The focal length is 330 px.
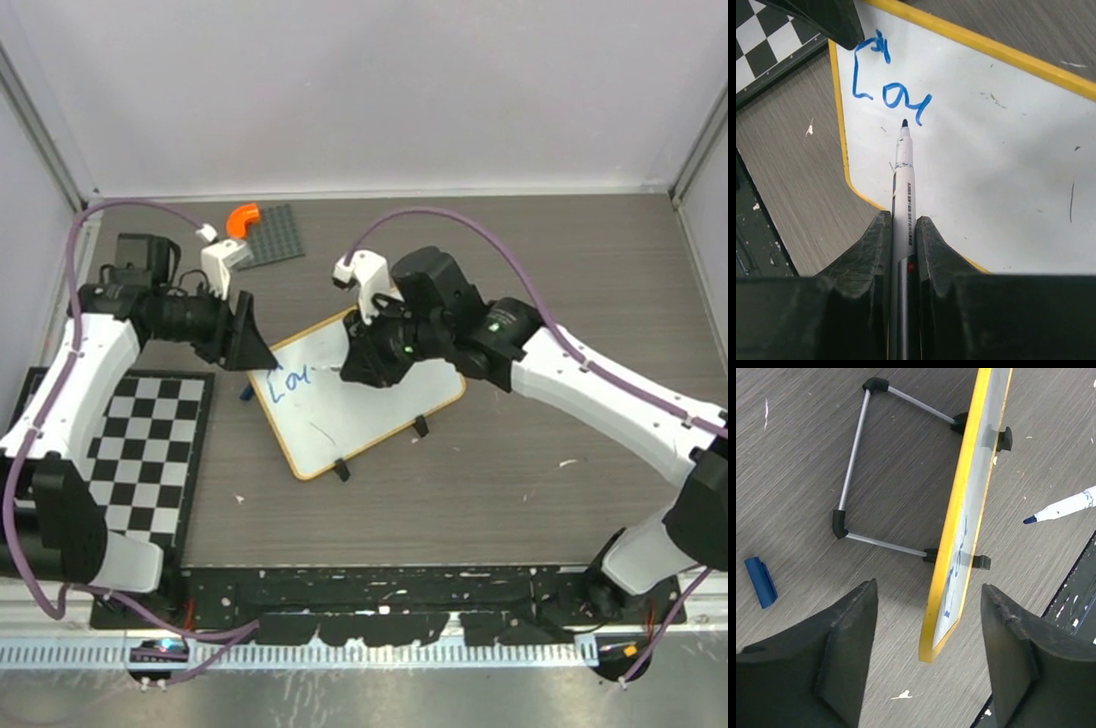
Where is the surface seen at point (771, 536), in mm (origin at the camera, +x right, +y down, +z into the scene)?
(-121, -10, 278)

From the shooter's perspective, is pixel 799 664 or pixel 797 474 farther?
pixel 797 474

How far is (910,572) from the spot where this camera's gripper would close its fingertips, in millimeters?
186

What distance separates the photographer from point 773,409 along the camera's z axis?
0.277m

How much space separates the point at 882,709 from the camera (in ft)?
1.066

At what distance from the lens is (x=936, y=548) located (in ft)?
1.124

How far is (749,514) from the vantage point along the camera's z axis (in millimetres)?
271

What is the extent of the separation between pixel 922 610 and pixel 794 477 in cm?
17.8

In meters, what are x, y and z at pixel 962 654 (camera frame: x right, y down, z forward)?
(0.053, 0.121, 0.365)

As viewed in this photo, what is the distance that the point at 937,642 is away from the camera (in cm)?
15.3

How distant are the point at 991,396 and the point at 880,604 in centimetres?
21.6

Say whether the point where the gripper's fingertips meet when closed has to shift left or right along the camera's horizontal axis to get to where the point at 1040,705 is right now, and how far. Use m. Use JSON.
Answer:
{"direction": "right", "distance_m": 0.021}

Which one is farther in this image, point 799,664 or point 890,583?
point 890,583

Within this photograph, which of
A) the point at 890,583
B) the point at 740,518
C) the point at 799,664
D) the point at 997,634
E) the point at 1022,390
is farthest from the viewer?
the point at 1022,390

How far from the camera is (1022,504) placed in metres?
0.398

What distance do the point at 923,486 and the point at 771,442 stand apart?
144mm

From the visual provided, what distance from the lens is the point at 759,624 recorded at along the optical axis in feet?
0.905

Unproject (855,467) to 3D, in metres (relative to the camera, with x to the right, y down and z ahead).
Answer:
(-0.056, -0.075, 0.307)

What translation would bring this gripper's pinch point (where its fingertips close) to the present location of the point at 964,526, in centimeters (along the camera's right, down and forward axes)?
(2.1, -3.0, 2.7)

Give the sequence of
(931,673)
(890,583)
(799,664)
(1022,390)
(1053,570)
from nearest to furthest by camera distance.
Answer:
(799,664) < (890,583) < (931,673) < (1022,390) < (1053,570)

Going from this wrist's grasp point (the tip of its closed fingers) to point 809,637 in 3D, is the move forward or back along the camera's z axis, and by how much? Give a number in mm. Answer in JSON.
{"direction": "back", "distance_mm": 65}

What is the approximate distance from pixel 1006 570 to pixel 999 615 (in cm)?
30.3

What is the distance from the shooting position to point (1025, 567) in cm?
40.4

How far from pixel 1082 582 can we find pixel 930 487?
274 mm

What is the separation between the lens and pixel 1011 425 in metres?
0.388

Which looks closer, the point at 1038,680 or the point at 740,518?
the point at 1038,680

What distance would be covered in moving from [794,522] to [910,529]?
0.110 meters
